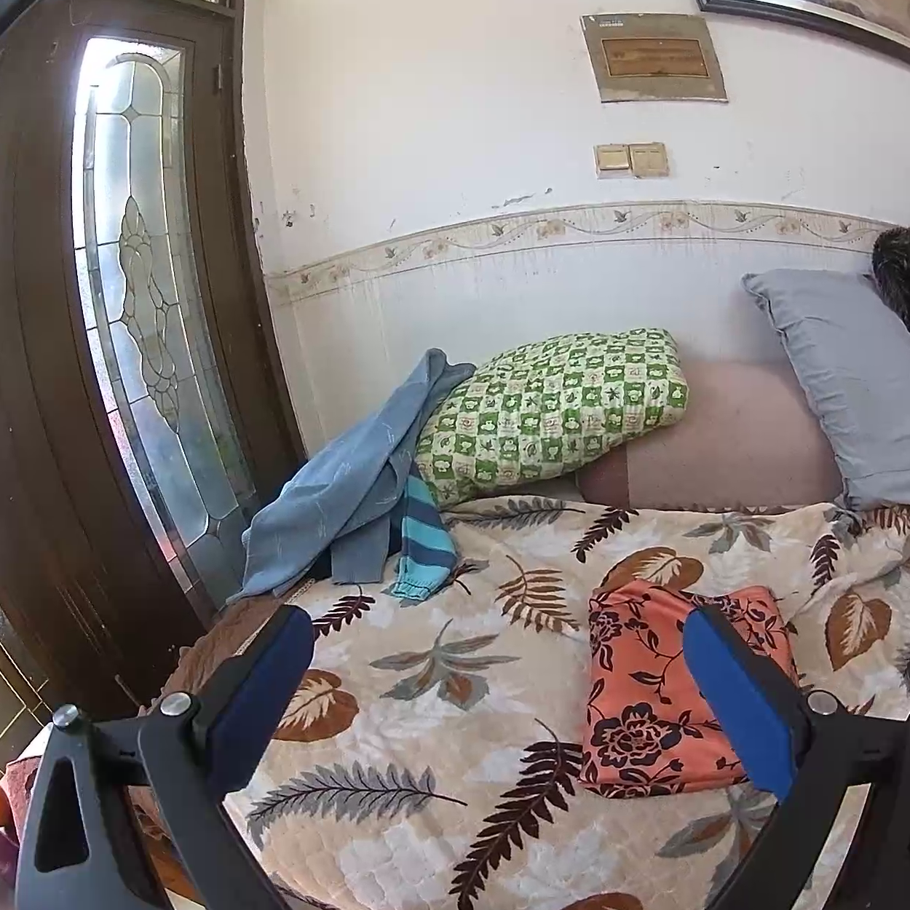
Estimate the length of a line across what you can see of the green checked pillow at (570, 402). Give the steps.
Real size ≈ 48.9 cm
Edge pixels: (417, 445), (681, 372)
Size in pixels = sqrt((681 - 417)^2 + (445 - 372)^2) = 274 px
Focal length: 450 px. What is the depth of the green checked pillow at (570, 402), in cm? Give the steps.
Distance from the camera = focal length * real size / size in pixels = 450 * 48.9 / 274 = 80.3 cm
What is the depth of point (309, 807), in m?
0.326
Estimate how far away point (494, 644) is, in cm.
52.8
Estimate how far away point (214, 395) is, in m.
0.967
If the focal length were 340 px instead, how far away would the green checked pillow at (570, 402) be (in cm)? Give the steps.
Distance from the camera = focal length * real size / size in pixels = 340 * 48.9 / 274 = 60.7 cm
